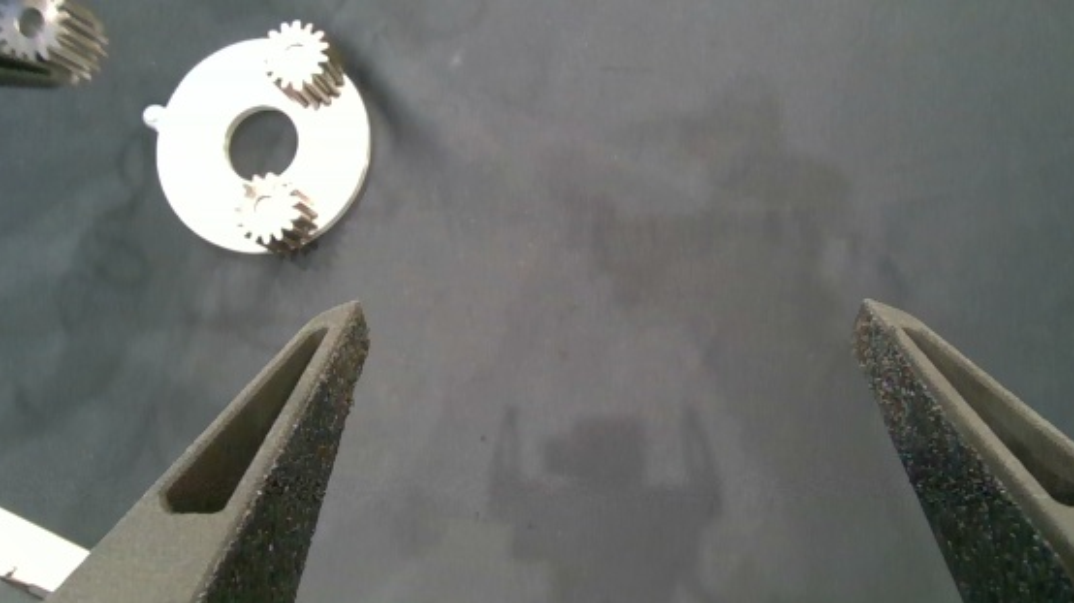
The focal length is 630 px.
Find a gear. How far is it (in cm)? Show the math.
Position in the image: (303, 61)
Edge pixels: (280, 88), (326, 41)
Span in the image = √((326 - 280)² + (88 - 41)²) = 66 px
True span ≈ 3.9 cm
Distance = focal length × true span / span in the image = 630 × 3.9 / 66 = 37.2 cm
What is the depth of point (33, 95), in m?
0.416
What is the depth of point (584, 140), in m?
0.385
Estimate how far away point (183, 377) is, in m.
0.395
